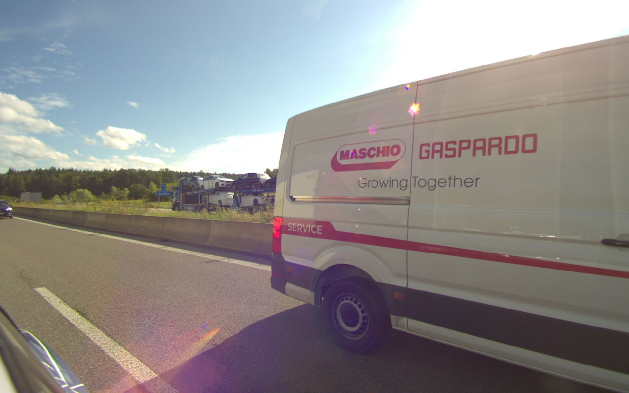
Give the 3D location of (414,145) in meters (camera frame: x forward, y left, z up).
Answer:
(2.85, -0.91, 0.43)

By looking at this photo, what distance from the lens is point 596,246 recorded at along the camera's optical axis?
79.4 inches

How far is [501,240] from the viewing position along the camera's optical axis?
2344 millimetres

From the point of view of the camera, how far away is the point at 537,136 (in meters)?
2.25

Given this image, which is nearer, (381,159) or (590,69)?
(590,69)

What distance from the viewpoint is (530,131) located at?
2283 millimetres

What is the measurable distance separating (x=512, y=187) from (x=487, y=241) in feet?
1.36

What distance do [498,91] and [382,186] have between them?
3.80 ft

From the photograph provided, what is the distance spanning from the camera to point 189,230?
12.0 metres

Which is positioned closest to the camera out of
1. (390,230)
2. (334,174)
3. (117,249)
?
(390,230)

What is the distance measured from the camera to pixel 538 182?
2.21 meters

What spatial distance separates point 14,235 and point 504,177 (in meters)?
20.7

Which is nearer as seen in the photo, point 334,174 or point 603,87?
point 603,87

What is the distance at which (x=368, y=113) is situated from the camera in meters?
3.20

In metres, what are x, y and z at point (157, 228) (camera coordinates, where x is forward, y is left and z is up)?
(13.87, 6.48, -1.35)

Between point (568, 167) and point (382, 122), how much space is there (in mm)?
1483

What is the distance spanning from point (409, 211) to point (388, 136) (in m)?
0.72

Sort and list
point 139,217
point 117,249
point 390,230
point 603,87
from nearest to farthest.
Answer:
point 603,87, point 390,230, point 117,249, point 139,217

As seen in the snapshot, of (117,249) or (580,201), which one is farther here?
(117,249)

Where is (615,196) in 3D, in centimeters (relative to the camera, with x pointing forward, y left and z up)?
(198, -186, -1)

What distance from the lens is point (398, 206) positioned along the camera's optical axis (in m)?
2.89

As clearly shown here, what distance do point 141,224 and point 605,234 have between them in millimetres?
16073

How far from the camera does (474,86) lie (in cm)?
259
